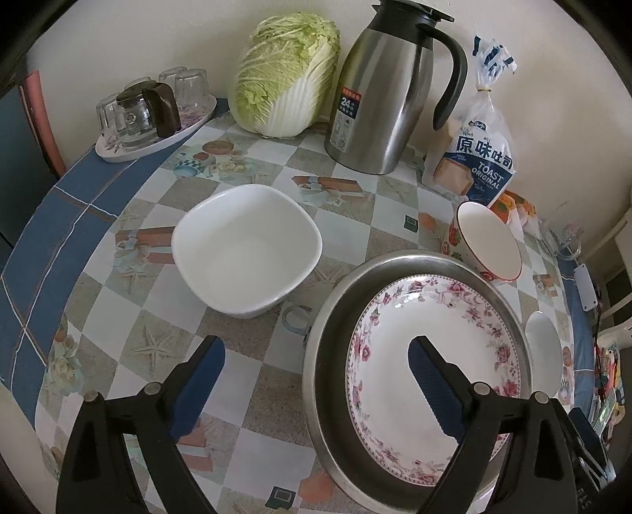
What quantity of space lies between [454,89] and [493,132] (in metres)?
0.106

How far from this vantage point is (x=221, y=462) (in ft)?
0.474

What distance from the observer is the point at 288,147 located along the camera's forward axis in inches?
13.56

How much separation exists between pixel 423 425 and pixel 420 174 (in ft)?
1.246

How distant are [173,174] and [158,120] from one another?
127 millimetres

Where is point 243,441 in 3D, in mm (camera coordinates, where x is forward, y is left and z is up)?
(158, 59, -140)

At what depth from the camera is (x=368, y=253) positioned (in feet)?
0.874

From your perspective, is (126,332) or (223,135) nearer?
(126,332)

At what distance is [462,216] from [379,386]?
21.9 cm

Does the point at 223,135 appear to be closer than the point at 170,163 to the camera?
No

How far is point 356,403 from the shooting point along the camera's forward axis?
143 millimetres

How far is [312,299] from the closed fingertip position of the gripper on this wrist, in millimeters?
101

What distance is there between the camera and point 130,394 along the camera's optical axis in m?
0.153

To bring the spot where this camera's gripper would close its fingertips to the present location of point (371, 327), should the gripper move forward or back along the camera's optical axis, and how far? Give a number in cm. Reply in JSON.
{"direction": "forward", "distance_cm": 5.1}

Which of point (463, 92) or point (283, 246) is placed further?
point (463, 92)

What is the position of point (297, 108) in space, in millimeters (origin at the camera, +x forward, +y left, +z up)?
(283, 24, 227)

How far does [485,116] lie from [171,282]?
456 mm

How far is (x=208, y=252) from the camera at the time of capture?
0.711 feet

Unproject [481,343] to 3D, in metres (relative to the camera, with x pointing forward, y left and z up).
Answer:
(0.194, -0.167, -0.072)

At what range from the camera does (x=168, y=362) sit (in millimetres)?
177

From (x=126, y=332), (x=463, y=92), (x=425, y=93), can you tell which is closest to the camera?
(x=126, y=332)

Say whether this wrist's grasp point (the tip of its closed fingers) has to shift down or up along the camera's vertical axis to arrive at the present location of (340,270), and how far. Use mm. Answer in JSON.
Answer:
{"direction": "up", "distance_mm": 36}

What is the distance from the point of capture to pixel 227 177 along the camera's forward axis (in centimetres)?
29.3

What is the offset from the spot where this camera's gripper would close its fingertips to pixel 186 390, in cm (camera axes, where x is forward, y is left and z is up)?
(-6.1, 4.5, -0.7)

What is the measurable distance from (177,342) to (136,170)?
28.9 centimetres

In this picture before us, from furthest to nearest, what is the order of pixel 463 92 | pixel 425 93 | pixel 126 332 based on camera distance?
pixel 463 92 → pixel 425 93 → pixel 126 332

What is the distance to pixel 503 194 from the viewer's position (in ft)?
1.110
